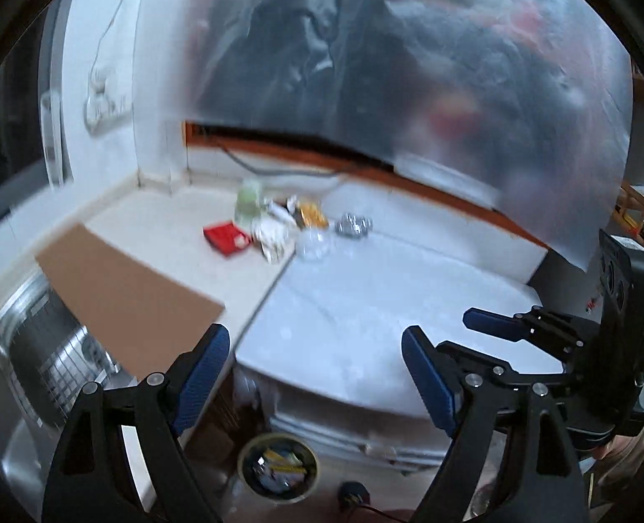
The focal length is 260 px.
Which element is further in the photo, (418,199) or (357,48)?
(418,199)

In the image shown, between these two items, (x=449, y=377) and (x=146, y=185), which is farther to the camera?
(x=146, y=185)

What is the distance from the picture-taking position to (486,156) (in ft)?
1.331

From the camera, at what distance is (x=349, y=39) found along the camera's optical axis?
342 mm

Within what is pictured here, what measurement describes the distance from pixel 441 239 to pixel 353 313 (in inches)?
12.52

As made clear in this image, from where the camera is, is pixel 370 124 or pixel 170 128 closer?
pixel 370 124

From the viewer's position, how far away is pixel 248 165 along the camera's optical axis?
63.0 cm

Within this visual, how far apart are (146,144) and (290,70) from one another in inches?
21.11

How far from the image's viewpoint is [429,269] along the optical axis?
55.8 centimetres

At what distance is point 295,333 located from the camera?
0.394m

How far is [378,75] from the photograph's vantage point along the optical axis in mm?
379

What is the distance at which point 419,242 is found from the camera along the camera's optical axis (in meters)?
0.612

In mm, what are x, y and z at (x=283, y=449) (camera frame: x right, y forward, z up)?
(-145, 777, -717)

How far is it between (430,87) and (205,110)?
483 mm

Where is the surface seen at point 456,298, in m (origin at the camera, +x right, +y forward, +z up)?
(0.292, 0.501, -0.081)

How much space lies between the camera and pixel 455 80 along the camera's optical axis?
339 millimetres

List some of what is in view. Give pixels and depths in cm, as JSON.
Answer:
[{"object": "crumpled white paper", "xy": [274, 237], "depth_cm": 48.0}, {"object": "foil ball", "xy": [354, 225], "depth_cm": 60.5}, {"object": "yellow packet", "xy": [311, 214], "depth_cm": 58.4}, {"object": "round bin", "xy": [278, 468], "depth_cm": 71.6}, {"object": "brown cardboard sheet", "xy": [124, 293], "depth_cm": 36.7}, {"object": "red wrapper", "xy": [226, 239], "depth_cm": 50.8}]

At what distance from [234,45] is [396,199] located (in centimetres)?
50.7
